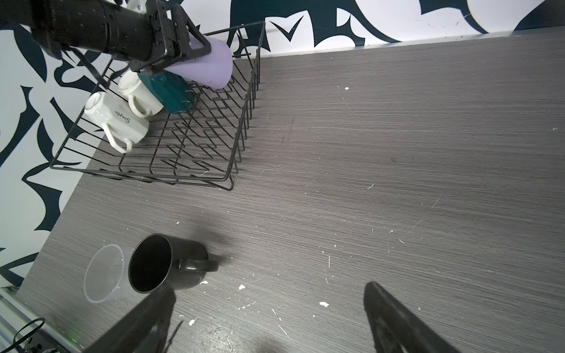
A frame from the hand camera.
**Is the distance from the camera to pixel (242, 256) smaller than the distance from the camera to the teal mug at pixel (171, 91)? (yes/no)**
yes

**Which sits further from the lens, pixel (64, 258) or pixel (177, 303)? Answer in a sentence.**
Pixel (64, 258) is farther.

**Please report the distance between the lens and pixel (322, 36). Use millimetres. Tell me briefly.**
Around 489 mm.

